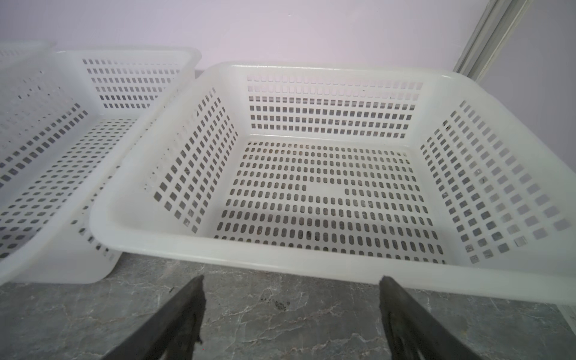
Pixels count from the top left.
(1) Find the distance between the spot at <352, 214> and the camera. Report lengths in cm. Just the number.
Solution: 24.4
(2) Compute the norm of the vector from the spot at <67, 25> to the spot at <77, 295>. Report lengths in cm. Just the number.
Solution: 50.1
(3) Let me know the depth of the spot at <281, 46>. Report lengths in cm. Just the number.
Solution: 39.8
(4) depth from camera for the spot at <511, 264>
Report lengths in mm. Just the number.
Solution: 165
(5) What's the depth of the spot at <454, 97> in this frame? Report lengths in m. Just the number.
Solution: 0.259
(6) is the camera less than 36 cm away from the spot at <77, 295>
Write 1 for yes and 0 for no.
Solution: 1
